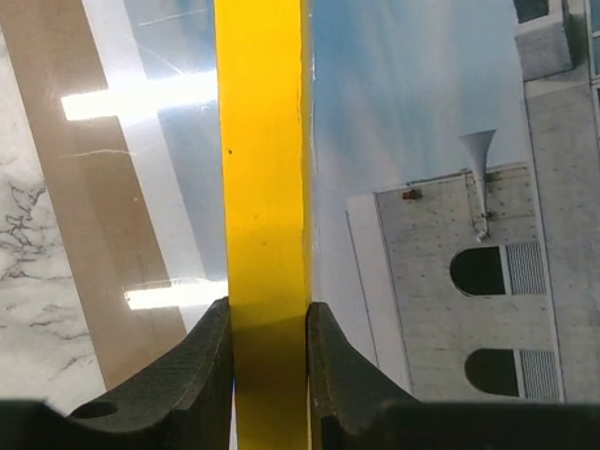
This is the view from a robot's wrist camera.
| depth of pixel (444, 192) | 14.5 cm |
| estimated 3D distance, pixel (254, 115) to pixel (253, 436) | 8.8 cm |
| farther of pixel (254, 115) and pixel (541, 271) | Pixel (541, 271) |
